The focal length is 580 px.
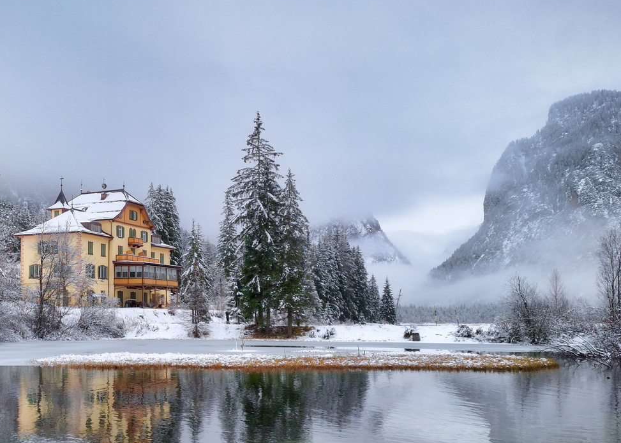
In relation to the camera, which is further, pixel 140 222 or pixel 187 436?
pixel 140 222

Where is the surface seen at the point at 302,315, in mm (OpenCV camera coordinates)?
(-782, 7992, 48433)

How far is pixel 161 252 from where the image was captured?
247ft

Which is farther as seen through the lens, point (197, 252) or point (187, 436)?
point (197, 252)

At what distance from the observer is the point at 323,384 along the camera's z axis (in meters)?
18.3

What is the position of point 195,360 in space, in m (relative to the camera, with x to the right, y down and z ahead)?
(-4.95, 5.98, 24.11)

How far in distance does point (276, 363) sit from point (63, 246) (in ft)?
93.2

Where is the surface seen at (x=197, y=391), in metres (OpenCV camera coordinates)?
(-3.23, 4.84, 15.95)

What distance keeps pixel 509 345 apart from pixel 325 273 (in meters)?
29.6

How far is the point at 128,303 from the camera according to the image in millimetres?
65425

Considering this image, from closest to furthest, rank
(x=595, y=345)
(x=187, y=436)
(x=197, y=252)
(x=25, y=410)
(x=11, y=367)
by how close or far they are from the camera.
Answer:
(x=187, y=436)
(x=25, y=410)
(x=11, y=367)
(x=595, y=345)
(x=197, y=252)

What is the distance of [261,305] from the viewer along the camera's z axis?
46.4m

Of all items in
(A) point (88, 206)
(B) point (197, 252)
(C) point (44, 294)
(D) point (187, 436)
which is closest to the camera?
(D) point (187, 436)

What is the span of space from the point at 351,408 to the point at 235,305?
1460 inches

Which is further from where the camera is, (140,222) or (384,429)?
(140,222)

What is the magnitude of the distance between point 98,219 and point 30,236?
8.56 metres

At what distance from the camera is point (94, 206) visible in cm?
6992

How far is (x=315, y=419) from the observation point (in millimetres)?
12196

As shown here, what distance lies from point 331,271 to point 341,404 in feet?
188

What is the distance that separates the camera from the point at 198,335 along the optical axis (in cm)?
4875

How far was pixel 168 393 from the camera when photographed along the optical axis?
15.3 metres

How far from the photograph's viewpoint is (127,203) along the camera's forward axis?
68.0 m

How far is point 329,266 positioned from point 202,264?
19.3m
